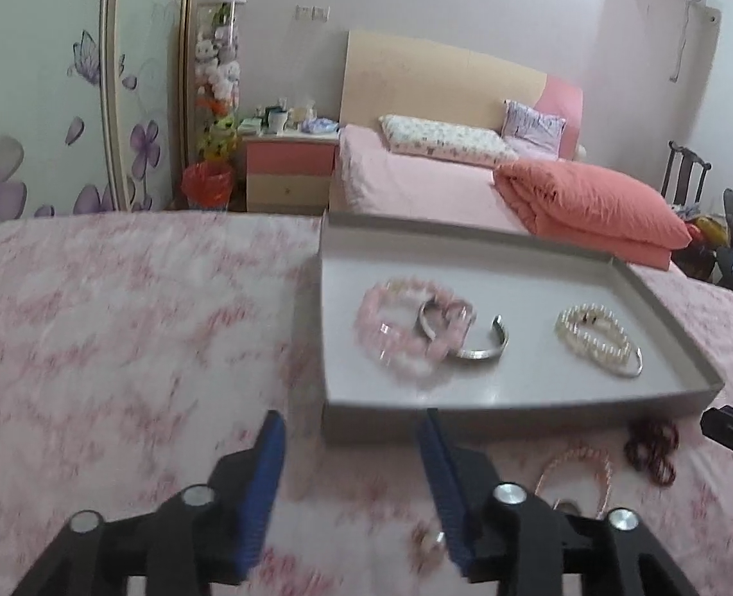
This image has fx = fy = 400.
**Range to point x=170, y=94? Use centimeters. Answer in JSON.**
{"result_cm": 167.7}

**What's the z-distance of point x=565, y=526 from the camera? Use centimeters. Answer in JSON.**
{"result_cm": 6.4}

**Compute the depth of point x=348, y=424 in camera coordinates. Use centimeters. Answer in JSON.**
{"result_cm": 18.1}

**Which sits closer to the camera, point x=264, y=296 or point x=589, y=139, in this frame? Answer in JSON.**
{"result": "point x=264, y=296"}

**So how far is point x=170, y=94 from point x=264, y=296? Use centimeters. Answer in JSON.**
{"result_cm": 199.2}

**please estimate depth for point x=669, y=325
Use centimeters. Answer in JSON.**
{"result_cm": 30.1}

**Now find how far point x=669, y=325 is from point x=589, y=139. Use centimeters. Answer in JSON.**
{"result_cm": 259.5}

